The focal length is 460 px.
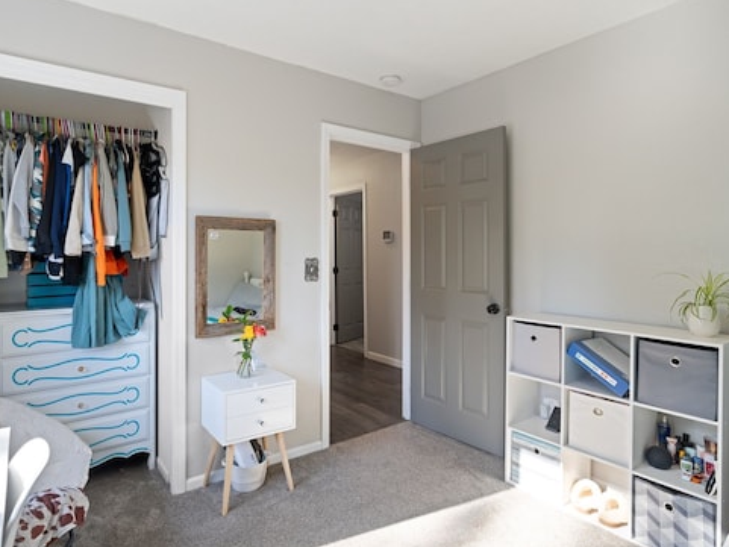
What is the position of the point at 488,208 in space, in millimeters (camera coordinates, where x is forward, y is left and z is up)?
(2989, -795, 425)

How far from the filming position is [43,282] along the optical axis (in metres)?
2.52

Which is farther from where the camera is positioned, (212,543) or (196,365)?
(196,365)

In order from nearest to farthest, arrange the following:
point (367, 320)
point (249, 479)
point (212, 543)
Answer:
point (212, 543) < point (249, 479) < point (367, 320)

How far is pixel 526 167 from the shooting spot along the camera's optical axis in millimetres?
2928

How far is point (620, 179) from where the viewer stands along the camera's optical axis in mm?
2521

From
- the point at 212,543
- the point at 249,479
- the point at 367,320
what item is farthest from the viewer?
the point at 367,320

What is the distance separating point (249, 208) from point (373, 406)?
2081 mm

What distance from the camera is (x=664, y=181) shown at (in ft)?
7.77

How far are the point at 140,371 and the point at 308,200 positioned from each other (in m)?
1.47

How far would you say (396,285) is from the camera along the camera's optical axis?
518 centimetres

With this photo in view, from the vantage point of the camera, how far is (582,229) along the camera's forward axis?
8.81ft

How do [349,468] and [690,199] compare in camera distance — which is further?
[349,468]

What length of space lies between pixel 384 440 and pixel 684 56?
2.80 meters

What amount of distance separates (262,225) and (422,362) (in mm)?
1612

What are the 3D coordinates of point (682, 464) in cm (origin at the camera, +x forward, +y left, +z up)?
(219, -143, -86)

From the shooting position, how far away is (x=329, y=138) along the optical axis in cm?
307

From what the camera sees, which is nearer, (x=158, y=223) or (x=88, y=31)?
(x=88, y=31)

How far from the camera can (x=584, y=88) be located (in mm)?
2632

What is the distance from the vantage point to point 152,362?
2.69 metres

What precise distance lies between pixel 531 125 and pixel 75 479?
9.82ft

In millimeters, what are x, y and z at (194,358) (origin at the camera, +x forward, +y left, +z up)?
(2532, 961, -476)

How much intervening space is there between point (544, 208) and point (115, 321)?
2624mm
